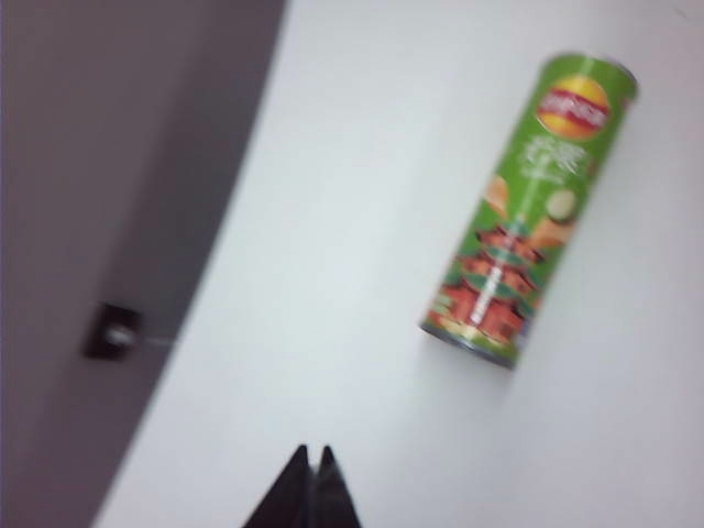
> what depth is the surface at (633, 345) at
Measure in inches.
13.2 inches.
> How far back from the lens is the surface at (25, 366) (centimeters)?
67.4 centimeters.
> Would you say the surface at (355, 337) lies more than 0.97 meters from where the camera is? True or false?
False.
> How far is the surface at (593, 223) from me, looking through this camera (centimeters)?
36.4 centimeters.
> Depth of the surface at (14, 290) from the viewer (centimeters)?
63.0 centimeters.
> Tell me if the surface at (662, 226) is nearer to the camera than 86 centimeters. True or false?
True.
